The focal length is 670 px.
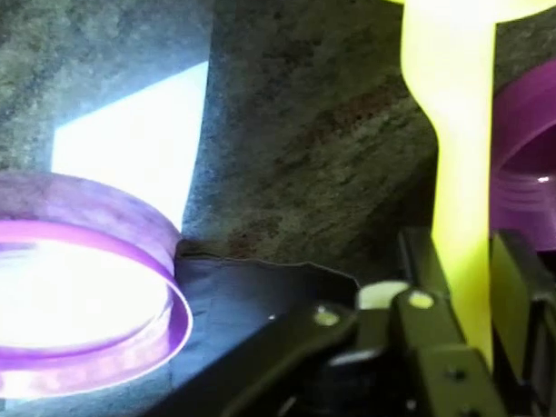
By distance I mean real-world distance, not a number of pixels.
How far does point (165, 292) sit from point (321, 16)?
0.219 meters

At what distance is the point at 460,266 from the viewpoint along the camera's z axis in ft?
0.509

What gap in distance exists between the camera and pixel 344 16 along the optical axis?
0.928 ft

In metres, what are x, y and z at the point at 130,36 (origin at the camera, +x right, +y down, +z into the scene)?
(-0.060, -0.070, 0.279)

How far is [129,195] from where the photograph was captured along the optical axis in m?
0.360

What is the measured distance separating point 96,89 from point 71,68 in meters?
0.015

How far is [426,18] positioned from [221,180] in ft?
0.713

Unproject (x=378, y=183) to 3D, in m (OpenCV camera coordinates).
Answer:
(0.058, -0.014, 0.377)

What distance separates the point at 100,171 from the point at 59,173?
0.063ft

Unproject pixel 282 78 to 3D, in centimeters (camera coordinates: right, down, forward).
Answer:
(0.3, -6.0, 30.7)

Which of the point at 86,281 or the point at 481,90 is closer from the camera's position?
the point at 481,90

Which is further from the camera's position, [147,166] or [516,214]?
[516,214]

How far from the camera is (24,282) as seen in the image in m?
0.405

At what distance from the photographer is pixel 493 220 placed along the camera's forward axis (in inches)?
14.03

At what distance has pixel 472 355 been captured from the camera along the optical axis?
0.100 meters

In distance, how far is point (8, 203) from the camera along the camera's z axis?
353mm

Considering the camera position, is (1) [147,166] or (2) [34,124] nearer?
(2) [34,124]

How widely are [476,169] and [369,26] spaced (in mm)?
151

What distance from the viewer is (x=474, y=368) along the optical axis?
97 millimetres

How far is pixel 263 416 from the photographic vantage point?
10.0 cm

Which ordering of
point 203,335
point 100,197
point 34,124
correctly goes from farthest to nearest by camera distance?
point 203,335, point 100,197, point 34,124

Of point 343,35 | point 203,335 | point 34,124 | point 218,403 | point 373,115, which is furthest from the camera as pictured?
point 203,335

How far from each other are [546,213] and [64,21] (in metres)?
0.271
